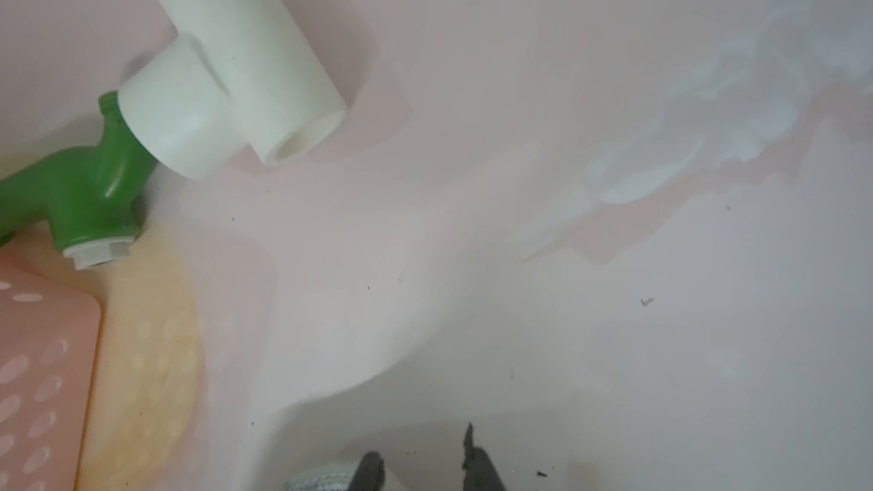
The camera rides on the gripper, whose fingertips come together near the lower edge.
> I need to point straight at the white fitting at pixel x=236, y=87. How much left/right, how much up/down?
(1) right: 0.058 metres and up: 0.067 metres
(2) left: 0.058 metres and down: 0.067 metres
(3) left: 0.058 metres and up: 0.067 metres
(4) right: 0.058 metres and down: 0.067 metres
(3) left: 0.058 metres and up: 0.067 metres
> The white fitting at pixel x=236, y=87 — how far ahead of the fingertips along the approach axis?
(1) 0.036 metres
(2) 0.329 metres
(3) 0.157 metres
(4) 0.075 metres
(4) 0.075 metres
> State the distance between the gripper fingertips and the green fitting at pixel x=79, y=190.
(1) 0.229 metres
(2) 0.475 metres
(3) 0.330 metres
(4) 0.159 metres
(4) 0.159 metres
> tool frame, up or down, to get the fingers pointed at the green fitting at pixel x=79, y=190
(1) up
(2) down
(1) up
